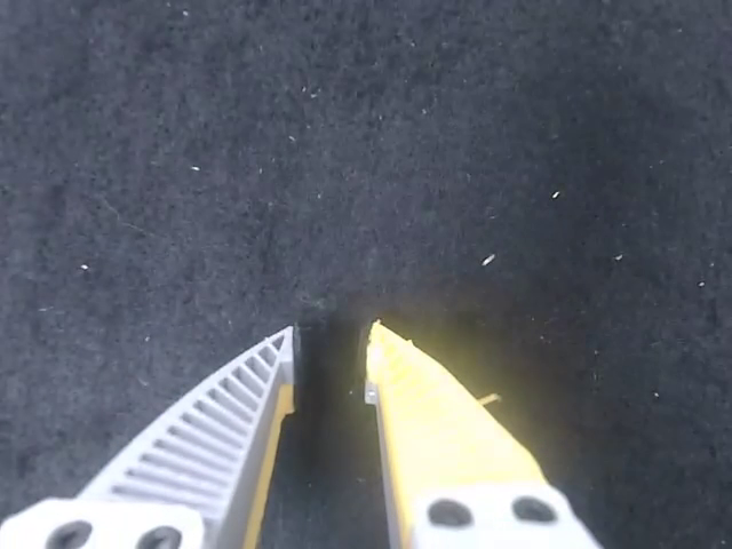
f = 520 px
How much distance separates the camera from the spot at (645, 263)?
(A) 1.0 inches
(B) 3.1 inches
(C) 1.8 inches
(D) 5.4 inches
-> (D) 5.4 inches
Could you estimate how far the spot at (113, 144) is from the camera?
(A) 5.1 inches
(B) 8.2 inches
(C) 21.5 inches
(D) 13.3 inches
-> (A) 5.1 inches
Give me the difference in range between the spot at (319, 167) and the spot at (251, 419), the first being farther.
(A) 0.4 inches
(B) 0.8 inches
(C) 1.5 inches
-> (C) 1.5 inches
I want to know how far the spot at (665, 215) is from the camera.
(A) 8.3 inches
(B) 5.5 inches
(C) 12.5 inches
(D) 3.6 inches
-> (B) 5.5 inches
